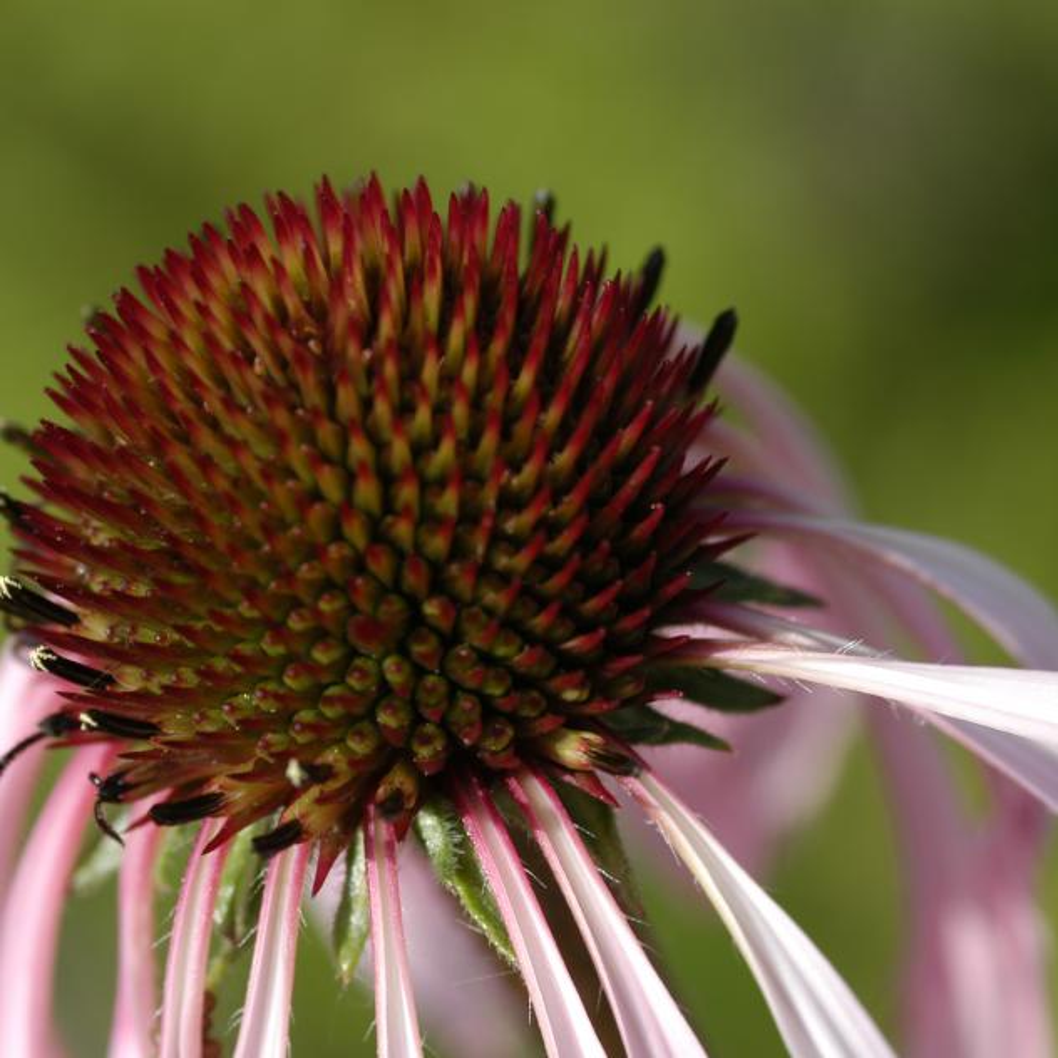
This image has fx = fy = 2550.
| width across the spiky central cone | 26 mm |
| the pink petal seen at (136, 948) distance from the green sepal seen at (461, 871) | 17 mm |
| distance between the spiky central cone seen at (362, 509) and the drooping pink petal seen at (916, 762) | 37 mm |
